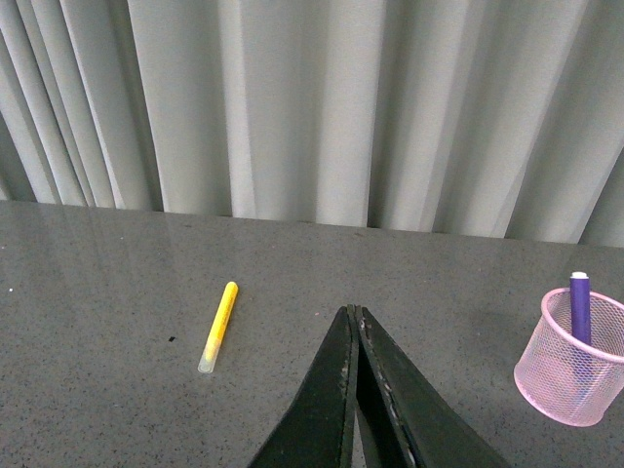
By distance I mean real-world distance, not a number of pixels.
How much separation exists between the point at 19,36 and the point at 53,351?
1.384 ft

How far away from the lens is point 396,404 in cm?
6.6

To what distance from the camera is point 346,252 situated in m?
0.598

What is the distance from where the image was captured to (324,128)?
589 millimetres

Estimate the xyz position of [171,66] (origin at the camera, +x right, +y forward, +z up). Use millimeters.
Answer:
(-195, 535, 239)

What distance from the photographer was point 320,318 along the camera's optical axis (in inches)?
18.27

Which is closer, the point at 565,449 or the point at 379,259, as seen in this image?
the point at 565,449

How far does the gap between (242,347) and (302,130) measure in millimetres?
345

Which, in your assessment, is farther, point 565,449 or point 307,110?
point 307,110

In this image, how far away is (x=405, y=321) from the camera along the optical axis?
467mm

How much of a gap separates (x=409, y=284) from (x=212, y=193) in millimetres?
366

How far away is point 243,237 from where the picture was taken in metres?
0.620

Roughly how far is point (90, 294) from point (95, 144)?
0.255m

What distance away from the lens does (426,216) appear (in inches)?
25.60

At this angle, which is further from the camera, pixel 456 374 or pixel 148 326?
pixel 148 326

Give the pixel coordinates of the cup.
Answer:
[575,369]

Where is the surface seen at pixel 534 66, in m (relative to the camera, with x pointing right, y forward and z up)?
(0.295, 0.511, 0.229)

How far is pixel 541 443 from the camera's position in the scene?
1.111 ft
